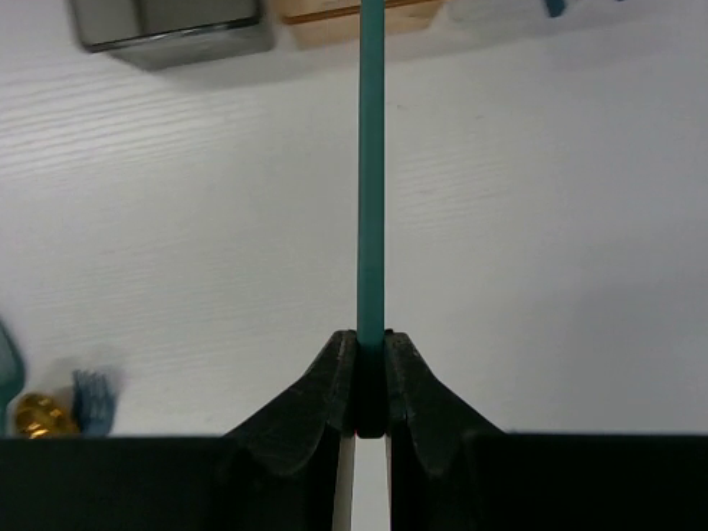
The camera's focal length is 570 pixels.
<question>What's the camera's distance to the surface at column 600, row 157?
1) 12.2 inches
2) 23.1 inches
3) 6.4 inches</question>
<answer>1</answer>
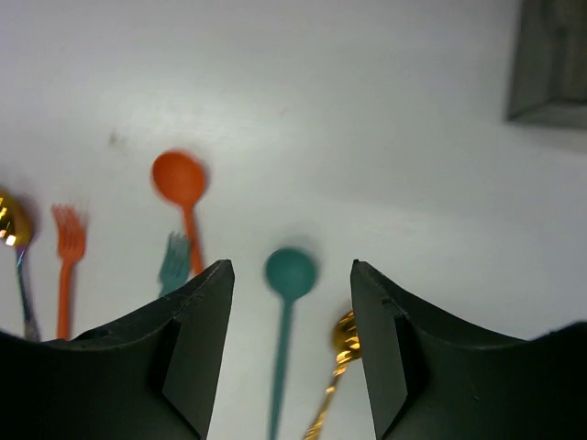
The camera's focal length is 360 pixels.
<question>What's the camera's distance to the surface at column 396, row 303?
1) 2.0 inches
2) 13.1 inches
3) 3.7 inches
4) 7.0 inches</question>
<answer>3</answer>
